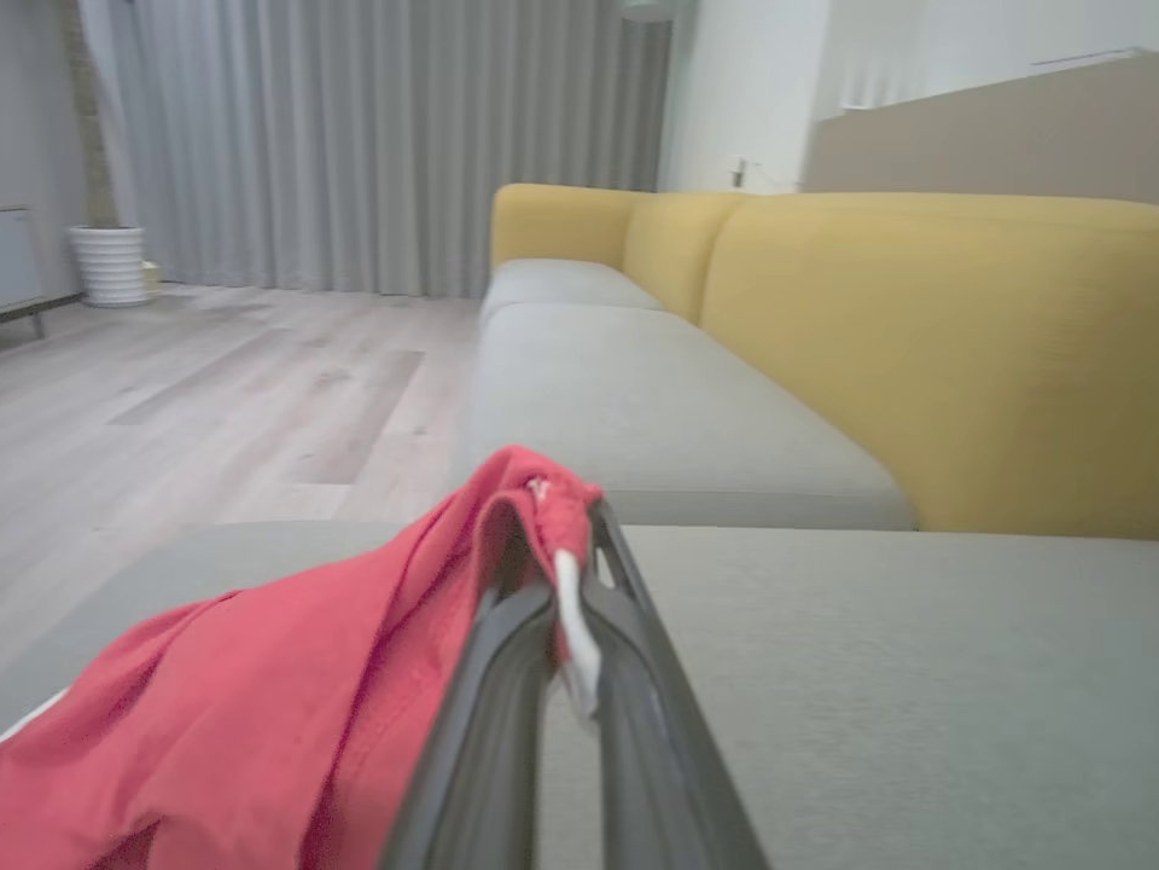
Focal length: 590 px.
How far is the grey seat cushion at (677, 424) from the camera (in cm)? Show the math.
Physical size: about 62.9 cm
Edge pixels: (474, 378), (887, 473)
Size in the image = sqrt((887 - 474)^2 + (473 - 378)^2) = 424 px
Distance from the camera = focal length * physical size / size in the image = 590 * 62.9 / 424 = 87.5 cm
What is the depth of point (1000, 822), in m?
0.260
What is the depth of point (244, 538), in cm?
46.7
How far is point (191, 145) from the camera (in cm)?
329.2
